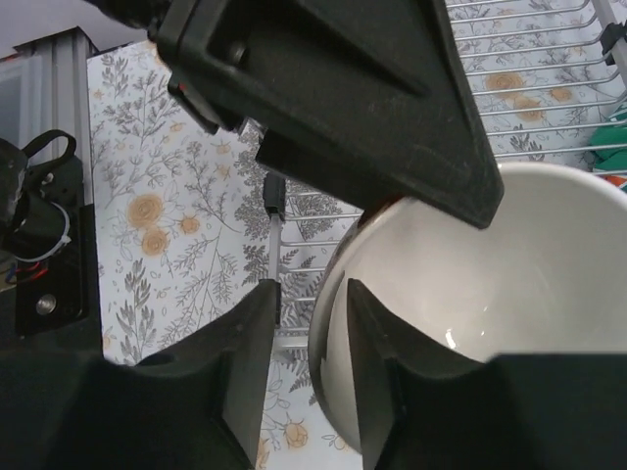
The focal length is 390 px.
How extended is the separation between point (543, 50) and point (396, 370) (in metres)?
0.479

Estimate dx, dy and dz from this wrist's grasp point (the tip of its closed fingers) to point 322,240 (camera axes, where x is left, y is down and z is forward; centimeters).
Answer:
(-1.0, -1.8, 21.4)

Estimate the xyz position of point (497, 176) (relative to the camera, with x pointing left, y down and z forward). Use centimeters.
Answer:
(-4.6, -1.6, 9.7)

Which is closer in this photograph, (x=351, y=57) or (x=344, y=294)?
(x=351, y=57)

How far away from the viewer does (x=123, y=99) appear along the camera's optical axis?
46.6cm

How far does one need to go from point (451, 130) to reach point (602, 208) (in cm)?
5.4

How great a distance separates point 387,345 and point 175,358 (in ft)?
0.142

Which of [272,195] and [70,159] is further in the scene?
[70,159]

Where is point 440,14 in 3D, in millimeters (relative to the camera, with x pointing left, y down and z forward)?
(-30, -53, 89)

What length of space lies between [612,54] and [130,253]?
478mm

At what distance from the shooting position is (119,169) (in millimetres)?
425

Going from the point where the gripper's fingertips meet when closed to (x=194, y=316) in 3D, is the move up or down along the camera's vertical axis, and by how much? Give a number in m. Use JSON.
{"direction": "down", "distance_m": 0.052}

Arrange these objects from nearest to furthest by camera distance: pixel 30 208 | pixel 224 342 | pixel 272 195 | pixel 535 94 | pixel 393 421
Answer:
pixel 393 421 < pixel 224 342 < pixel 272 195 < pixel 30 208 < pixel 535 94

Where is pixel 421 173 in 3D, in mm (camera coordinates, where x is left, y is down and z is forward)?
(-26, -16, 92)

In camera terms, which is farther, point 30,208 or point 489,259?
point 30,208

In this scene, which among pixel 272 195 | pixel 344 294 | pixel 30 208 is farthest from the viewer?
pixel 30 208

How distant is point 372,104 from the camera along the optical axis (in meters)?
0.089

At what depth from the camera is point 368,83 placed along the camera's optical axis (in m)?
0.089

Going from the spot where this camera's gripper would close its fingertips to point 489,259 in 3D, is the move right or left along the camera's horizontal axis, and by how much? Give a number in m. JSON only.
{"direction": "right", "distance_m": 0.067}

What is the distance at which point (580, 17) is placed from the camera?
426 mm

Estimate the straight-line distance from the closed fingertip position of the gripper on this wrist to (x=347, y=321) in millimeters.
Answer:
19

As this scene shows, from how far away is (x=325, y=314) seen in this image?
121 mm

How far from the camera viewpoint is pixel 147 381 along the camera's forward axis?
0.043m

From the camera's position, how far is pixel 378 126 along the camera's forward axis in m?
0.090

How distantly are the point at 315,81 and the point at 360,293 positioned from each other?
0.066 metres

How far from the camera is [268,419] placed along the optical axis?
12.19 inches
